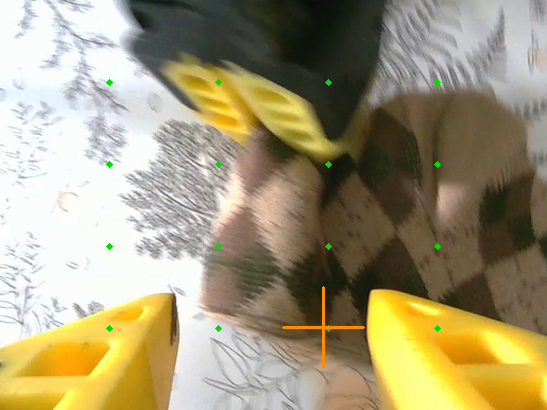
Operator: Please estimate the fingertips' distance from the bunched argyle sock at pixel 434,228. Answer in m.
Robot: Something like 0.073 m.
